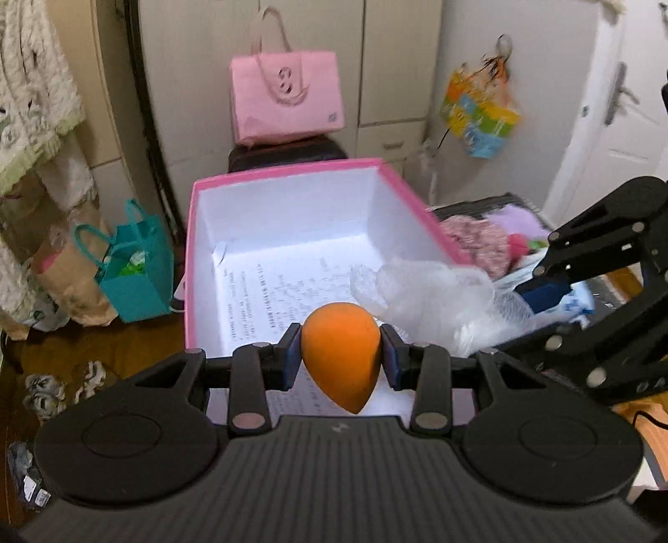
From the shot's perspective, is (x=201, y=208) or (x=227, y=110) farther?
(x=227, y=110)

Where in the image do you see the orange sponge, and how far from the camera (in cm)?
(340,355), 12.7 cm

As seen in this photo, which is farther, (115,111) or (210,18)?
(115,111)

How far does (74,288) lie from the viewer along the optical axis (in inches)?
27.49

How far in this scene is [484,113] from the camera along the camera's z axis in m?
0.807

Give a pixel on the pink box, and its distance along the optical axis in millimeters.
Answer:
(292, 179), 324 millimeters

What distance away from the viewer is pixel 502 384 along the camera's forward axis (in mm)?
69

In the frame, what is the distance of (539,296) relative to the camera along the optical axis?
0.145 metres

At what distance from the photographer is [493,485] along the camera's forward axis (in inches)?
1.57

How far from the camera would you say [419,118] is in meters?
1.213

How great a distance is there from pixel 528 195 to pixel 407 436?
103.6cm

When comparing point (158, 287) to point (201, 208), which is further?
point (158, 287)

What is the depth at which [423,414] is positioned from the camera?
0.200ft

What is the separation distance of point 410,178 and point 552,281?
129.5 cm

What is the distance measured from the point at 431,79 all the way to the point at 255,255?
1148 mm

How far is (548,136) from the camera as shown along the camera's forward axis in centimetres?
71.5

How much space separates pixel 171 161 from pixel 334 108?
0.548 metres

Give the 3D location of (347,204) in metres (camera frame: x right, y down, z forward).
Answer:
(0.011, -0.064, 0.367)

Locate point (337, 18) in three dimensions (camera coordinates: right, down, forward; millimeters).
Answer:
(1, -778, 789)
